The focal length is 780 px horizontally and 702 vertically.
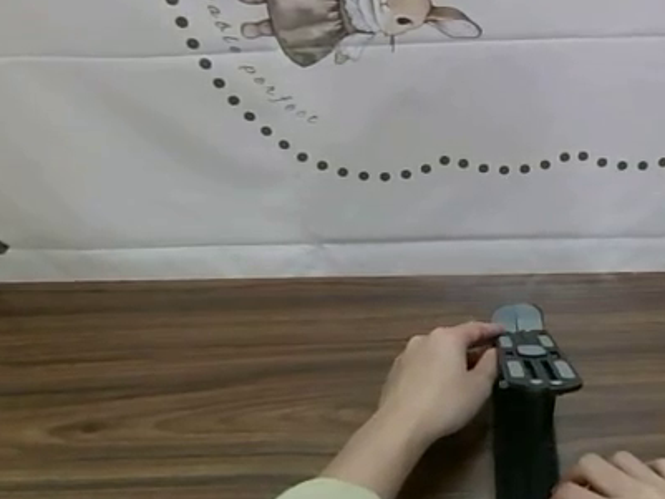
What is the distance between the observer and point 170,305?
28.54 inches

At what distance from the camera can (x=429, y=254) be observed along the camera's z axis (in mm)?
702

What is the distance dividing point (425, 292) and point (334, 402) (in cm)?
13.7

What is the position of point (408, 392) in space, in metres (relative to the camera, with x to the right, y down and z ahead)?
(0.049, 0.098, 0.501)

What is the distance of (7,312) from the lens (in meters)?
0.757

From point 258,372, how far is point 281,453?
7.6 centimetres

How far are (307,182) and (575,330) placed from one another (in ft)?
0.863

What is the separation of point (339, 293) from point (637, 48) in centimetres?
33.9

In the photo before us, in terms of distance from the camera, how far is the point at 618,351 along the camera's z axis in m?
0.608

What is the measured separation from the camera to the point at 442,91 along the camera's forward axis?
2.013ft

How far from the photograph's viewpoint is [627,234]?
0.653 m

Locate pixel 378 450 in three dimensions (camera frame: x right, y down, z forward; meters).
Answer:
(0.028, 0.127, 0.467)

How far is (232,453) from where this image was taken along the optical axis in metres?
0.604

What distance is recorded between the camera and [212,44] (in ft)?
1.975

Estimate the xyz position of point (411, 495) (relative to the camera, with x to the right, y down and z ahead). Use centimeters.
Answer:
(5.6, 18.5, 55.5)

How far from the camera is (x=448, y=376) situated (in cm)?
51.4
